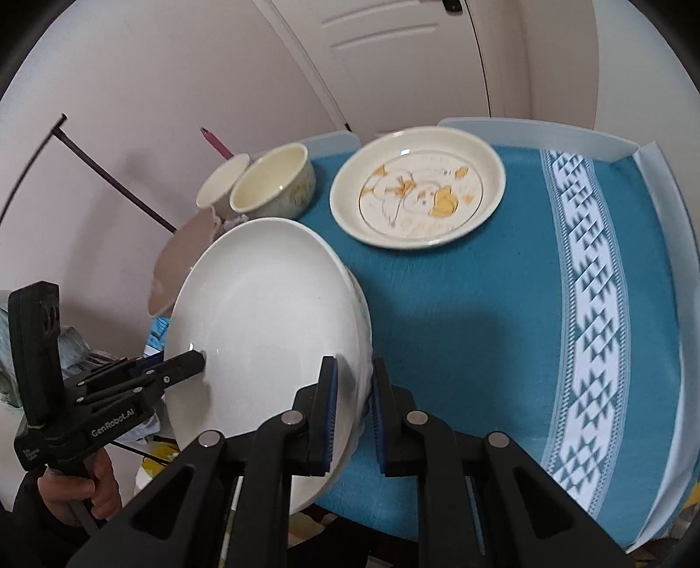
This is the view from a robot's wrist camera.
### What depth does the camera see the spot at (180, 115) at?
Approximately 0.529 m.

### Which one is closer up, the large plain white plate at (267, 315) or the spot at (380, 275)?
The large plain white plate at (267, 315).

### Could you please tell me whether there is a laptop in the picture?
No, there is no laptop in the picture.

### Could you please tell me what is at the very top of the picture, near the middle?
It is a white door.

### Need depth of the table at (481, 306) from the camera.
Approximately 0.175 m.

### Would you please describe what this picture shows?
A black gripper holds white dishware over a blue cloth with a patterned white stripe, with a decorated plate and some bowls nearby, a second gripper held by a hand on the left, and a white door in the background.

